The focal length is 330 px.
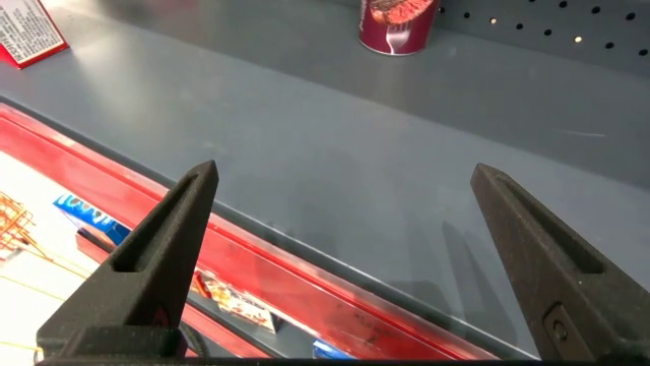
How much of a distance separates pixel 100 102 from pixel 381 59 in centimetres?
23.7

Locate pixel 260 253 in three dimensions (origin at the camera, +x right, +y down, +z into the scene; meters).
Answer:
(-0.033, 0.037, 0.173)

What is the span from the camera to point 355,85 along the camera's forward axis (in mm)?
272

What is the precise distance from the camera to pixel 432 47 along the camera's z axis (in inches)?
12.28

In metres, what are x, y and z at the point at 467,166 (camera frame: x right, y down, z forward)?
(0.095, -0.010, 0.219)

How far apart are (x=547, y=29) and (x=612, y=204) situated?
198 mm

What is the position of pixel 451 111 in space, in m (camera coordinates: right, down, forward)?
(0.098, -0.054, 0.254)

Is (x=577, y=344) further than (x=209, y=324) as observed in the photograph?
No

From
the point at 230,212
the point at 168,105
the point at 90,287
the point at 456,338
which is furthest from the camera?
the point at 168,105

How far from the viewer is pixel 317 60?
29.5 cm

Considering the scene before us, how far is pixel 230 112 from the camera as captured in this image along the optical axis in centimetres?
24.9

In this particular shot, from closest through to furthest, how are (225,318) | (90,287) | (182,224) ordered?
(90,287), (182,224), (225,318)

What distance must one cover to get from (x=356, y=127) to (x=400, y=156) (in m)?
0.039

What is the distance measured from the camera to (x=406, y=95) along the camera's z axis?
0.267m

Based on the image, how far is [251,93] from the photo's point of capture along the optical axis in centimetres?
26.4

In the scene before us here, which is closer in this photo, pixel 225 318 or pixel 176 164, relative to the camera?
pixel 176 164

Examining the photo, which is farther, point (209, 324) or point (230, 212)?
point (209, 324)

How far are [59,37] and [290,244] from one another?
0.303 meters

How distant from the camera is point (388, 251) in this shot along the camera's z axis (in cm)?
17.8

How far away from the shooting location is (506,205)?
10.1 centimetres

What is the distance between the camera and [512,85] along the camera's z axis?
10.81 inches

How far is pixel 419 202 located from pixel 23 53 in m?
0.350

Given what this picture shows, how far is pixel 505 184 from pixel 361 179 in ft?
0.351
